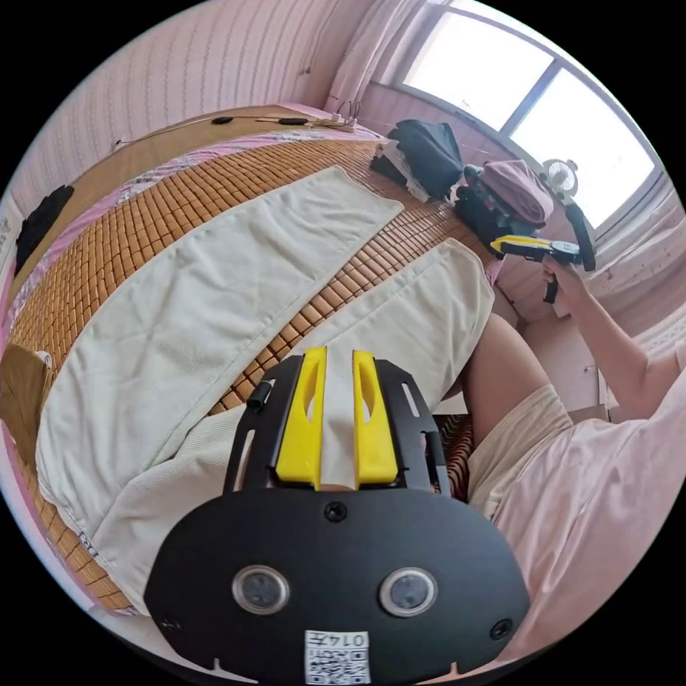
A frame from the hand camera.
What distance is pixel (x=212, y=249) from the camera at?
316 mm

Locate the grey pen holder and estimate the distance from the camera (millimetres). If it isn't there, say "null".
null

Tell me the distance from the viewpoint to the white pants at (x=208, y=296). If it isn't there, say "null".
285 mm

